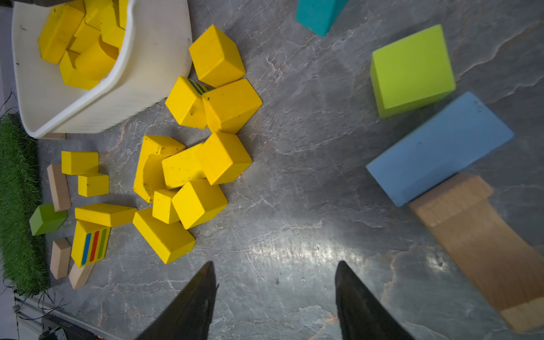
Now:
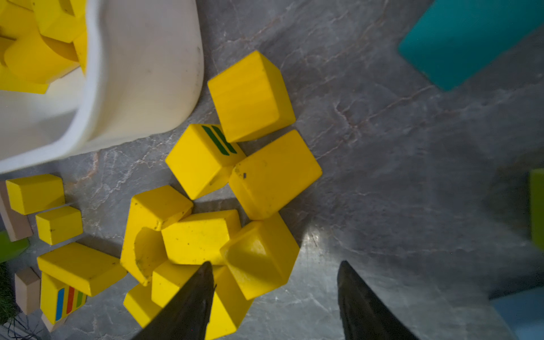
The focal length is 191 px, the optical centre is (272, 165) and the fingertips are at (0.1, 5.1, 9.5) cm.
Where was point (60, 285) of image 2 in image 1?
[88, 229]
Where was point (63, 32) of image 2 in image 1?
[114, 40]
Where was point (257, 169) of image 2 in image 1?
[217, 96]
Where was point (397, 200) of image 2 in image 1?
[306, 110]
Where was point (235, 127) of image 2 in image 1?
[202, 69]
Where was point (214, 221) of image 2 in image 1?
[195, 146]
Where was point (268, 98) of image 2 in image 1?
[218, 47]
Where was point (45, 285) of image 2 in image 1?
[78, 231]
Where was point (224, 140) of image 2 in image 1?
[200, 87]
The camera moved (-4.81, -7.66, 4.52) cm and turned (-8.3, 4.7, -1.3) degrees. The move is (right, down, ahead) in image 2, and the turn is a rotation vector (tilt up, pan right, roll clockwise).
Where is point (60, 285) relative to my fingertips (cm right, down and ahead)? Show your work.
Match in image 1: (88, 229)
Lens distortion: small
Corrected for the turn = (88, 229) rotated by (8.3, -4.7, 1.3) degrees = (62, 199)
Disparity in y = 199 - 285 = -86 px
Pixels from centre = 199 - 165 = 34 px
Depth = (focal length * move down - pixels from centre * move ahead) / disparity = (191 * (-7.66) - 34 * 4.52) / (-86) = (-1463.06 - 153.68) / (-86) = -1616.74 / (-86) = 18.8 cm
Right of the camera ≈ -21.0 cm
Down from the camera ≈ 11.1 cm
Offset = (right, down, depth) - fingertips = (-21.0, 11.1, 18.8) - (0.1, 5.1, 9.5) = (-21.1, 6.0, 9.3) cm
Would the fingertips close on that exact spot? no
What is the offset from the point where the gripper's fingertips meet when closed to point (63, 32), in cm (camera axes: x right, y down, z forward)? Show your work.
Match in image 1: (114, 40)
Lens distortion: small, but non-square pixels can throw off triangulation
Estimated depth ≈ 12.9 cm
Right of the camera ≈ -14.3 cm
Down from the camera ≈ -8.4 cm
Offset = (right, down, depth) - fingertips = (-14.3, -8.4, 12.9) - (0.1, 5.1, 9.5) = (-14.4, -13.5, 3.4) cm
Would the fingertips close on that exact spot? no
